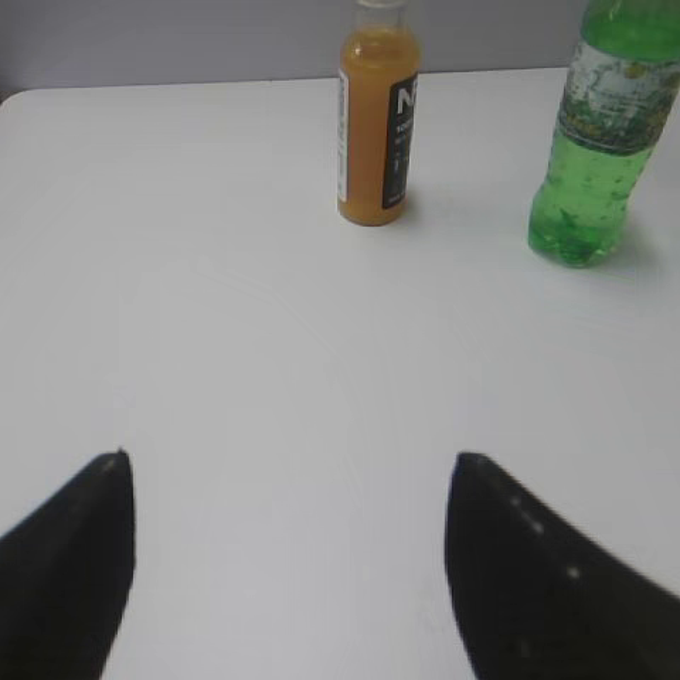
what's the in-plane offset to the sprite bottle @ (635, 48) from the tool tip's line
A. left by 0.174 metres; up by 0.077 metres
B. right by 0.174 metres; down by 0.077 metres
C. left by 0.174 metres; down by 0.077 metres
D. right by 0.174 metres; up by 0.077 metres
D. right by 0.174 metres; up by 0.077 metres
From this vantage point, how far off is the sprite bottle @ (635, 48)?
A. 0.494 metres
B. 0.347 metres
B. 0.347 metres
